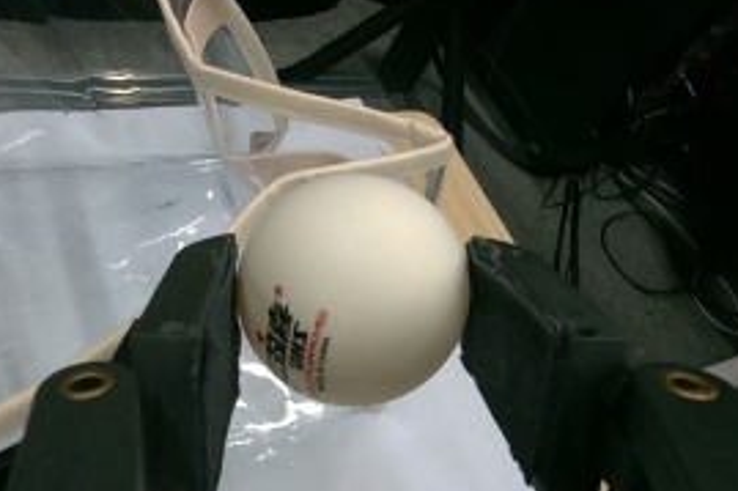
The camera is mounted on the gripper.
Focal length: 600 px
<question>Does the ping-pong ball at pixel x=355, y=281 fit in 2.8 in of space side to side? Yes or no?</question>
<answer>yes</answer>
